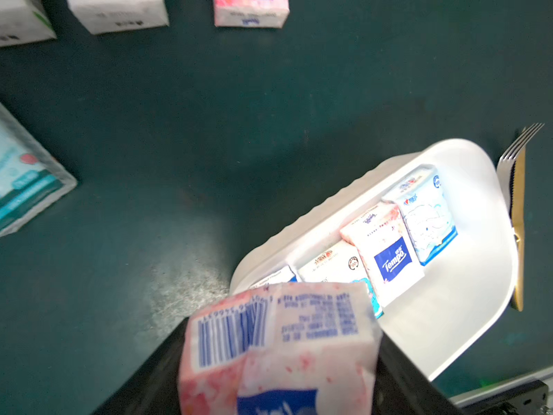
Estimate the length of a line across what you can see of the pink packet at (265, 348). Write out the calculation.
True span ≈ 5.5 cm
Opposite edges: (183, 348), (378, 348)
Apparent span = 378 − 183 = 195 px
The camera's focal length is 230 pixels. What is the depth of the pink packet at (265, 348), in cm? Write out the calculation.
Distance from the camera = focal length × true span / apparent span = 230 × 5.5 / 195 = 6.5 cm
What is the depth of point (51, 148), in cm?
16.1
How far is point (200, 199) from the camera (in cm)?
18.8
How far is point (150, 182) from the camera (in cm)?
17.8
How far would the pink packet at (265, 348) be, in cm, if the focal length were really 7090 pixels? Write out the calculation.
Distance from the camera = focal length × true span / apparent span = 7090 × 5.5 / 195 = 200.0 cm
